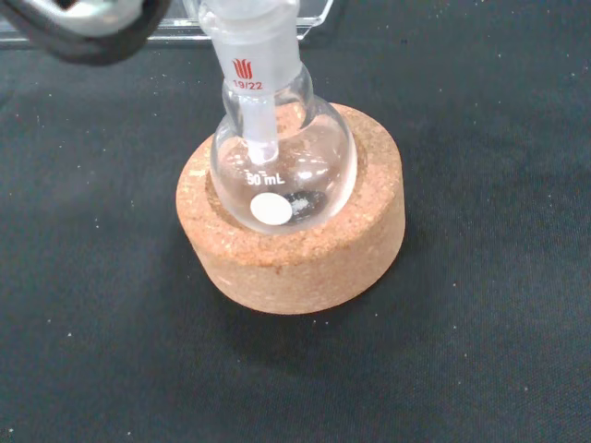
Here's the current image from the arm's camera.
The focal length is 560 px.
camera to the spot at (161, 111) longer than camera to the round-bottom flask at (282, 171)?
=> yes
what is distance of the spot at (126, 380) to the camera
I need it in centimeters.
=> approximately 18.5 cm
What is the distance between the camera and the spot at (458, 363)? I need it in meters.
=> approximately 0.170 m
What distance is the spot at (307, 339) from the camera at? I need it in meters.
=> approximately 0.183 m
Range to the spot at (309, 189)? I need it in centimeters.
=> approximately 16.9 cm
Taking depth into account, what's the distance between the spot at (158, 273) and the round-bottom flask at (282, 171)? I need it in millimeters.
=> approximately 74 mm
